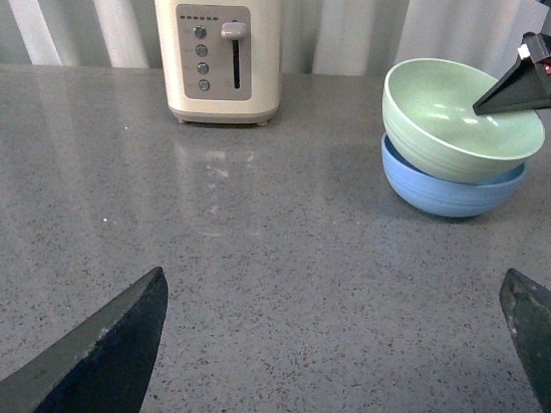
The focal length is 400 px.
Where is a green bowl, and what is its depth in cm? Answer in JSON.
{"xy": [435, 147], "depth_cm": 31.0}
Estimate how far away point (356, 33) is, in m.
0.733
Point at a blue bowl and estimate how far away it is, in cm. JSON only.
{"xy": [437, 196], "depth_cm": 34.5}
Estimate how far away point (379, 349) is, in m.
0.258
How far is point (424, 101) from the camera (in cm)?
41.1
